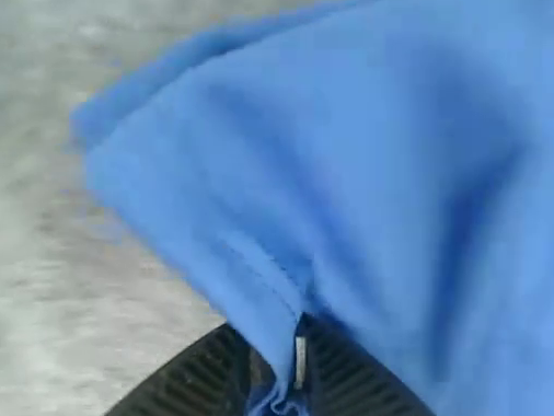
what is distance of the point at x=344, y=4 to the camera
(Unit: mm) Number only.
105
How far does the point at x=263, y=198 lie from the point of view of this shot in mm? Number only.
118
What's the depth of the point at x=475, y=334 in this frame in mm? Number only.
128
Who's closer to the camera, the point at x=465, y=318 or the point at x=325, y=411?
point at x=325, y=411
